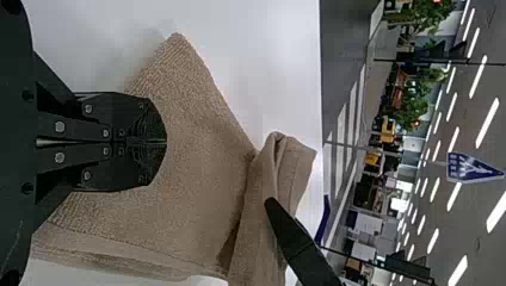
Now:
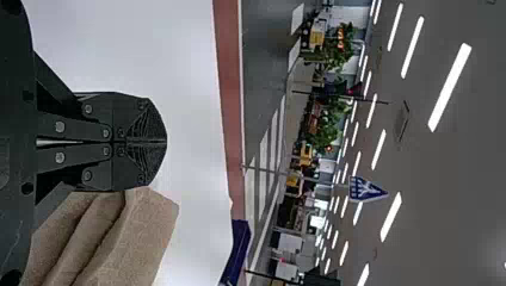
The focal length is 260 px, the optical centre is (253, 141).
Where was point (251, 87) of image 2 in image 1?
[328, 56]
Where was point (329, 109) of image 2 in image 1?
[418, 78]
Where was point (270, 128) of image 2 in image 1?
[348, 101]
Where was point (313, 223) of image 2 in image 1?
[394, 206]
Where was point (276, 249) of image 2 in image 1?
[352, 229]
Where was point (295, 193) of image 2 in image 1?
[375, 172]
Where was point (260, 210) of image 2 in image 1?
[337, 187]
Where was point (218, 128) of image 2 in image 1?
[317, 78]
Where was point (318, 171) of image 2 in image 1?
[401, 149]
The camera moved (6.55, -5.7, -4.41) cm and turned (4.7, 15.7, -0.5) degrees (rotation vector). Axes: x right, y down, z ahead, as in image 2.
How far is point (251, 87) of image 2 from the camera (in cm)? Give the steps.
In image 1: (328, 56)
Lens distortion: small
Without the rotation = (328, 56) rotated by (-4.7, -15.7, 0.5) degrees = (255, 82)
Disparity in y = 82 − 87 = -5 px, too small to triangulate
Depth by eye ≈ 360.0 cm
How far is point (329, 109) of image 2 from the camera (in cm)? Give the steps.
In image 1: (418, 78)
Lens distortion: small
Without the rotation = (418, 78) rotated by (-4.7, -15.7, 0.5) degrees = (330, 107)
Disparity in y = 107 − 109 = -2 px, too small to triangulate
Depth by eye ≈ 1041.1 cm
